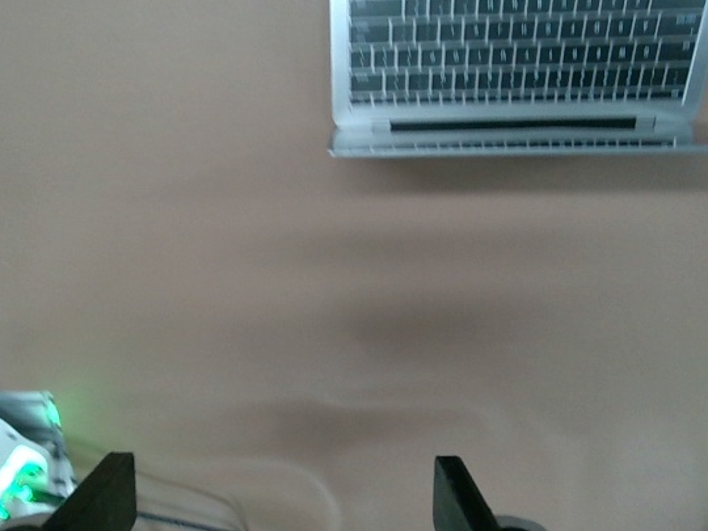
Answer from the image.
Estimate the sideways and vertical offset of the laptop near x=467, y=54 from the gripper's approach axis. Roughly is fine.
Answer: It's 13 cm to the right and 22 cm up in the gripper's frame.
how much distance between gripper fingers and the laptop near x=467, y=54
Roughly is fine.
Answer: Distance is 36 cm.
